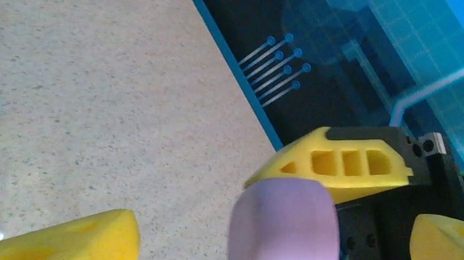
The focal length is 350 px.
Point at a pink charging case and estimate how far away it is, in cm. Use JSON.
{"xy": [284, 246], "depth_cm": 10.3}
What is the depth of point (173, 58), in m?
0.600
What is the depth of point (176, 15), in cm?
67.3
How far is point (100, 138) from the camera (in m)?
0.414
